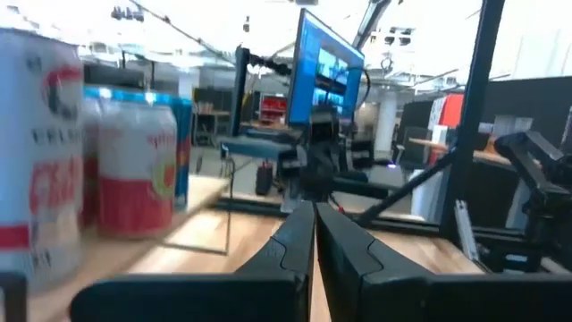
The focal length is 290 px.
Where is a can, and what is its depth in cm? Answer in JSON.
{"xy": [40, 63], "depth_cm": 15.7}
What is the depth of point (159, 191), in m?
0.261
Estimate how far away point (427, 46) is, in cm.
391.6
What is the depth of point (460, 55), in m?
3.865
